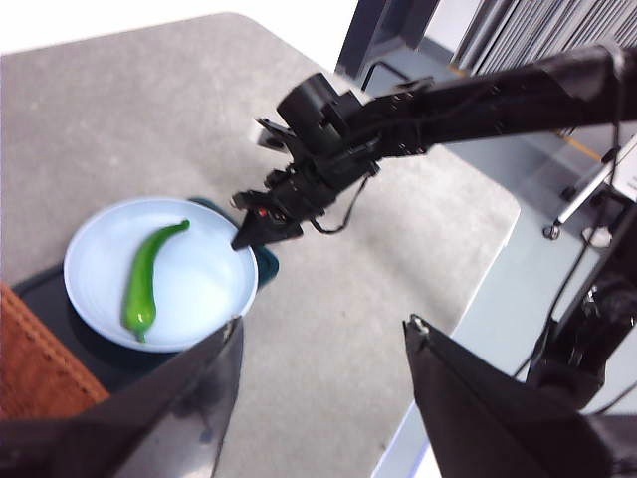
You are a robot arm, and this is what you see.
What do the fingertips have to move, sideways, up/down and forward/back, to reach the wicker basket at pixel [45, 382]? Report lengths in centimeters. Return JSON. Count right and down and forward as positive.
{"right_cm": -23.9, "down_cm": 17.8, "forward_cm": 20.5}
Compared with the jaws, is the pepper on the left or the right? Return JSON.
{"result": "left"}
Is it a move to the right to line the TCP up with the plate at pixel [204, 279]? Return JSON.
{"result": false}
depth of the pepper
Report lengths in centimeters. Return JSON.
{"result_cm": 47.5}
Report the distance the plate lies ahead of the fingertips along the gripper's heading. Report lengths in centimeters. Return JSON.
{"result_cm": 38.5}
